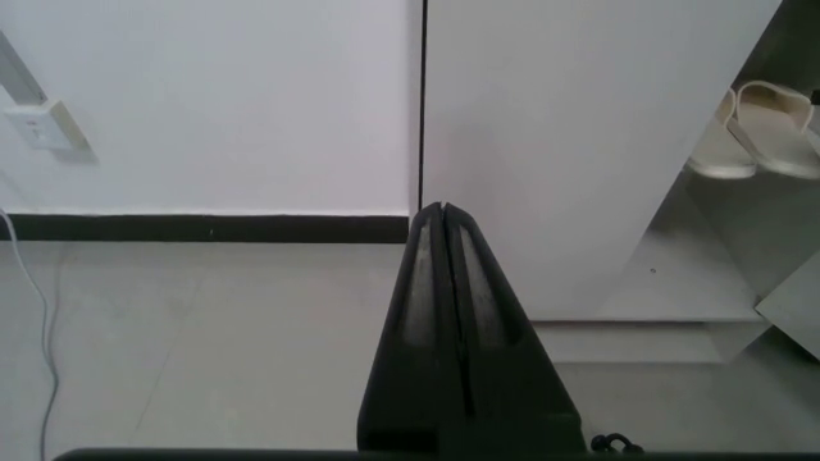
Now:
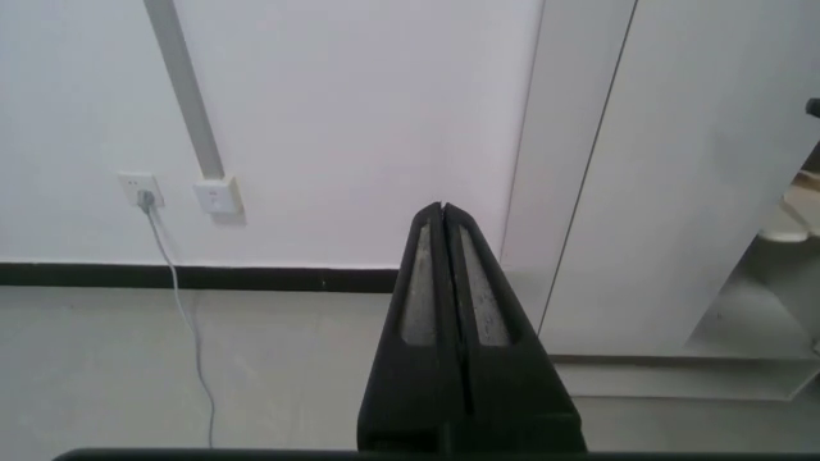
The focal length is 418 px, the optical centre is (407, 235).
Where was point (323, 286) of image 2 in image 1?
[207, 237]
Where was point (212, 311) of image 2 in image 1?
[79, 267]
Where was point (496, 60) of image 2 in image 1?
out of view
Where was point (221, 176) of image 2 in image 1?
[40, 100]
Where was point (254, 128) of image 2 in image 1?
[59, 33]
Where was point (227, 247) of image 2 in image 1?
[84, 192]
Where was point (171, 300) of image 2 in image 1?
[34, 254]
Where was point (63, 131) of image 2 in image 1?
out of view
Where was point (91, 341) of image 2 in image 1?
out of view
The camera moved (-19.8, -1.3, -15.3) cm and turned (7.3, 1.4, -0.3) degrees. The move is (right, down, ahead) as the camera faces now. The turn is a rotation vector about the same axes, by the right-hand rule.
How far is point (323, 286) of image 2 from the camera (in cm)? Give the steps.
In image 1: (207, 237)
Lens distortion: small
With the camera's turn undone = (207, 237) rotated by (-7.3, -1.4, 0.3) degrees = (192, 290)
Disparity in x = 192 − 323 = -131 px
Pixels from centre = 192 − 407 = -215 px
Depth = (focal length × move right − pixels from centre × move ahead) / disparity = (418 × (-19.8) − (-215) × (-15.3)) / (-131) = (-8276.4 − 3289.5) / (-131) = -11565.9 / (-131) = 88.3 cm
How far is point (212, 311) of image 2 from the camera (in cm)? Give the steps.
In image 1: (79, 267)
Lens distortion: small
With the camera's turn undone = (79, 267) rotated by (-7.3, -1.4, 0.3) degrees = (56, 321)
Disparity in x = 56 − 212 = -156 px
Pixels from centre = 56 − 407 = -351 px
Depth = (focal length × move right − pixels from centre × move ahead) / disparity = (418 × (-19.8) − (-351) × (-15.3)) / (-156) = (-8276.4 − 5370.3) / (-156) = -13646.7 / (-156) = 87.5 cm
